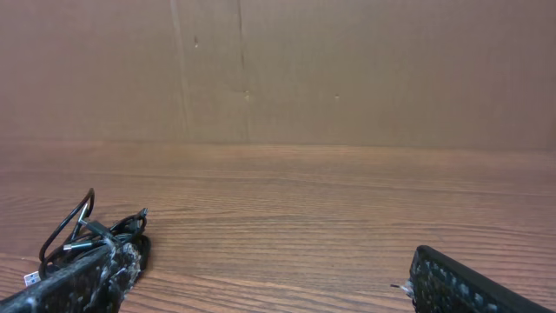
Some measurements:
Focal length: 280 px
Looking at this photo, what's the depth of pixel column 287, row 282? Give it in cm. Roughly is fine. about 30 centimeters
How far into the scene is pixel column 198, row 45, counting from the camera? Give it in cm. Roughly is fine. about 58 centimeters
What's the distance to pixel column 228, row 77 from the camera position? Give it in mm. about 601 millimeters
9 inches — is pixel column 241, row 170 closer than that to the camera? no
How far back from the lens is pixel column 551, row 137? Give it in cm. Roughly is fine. about 55 centimeters
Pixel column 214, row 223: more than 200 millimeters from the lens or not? yes
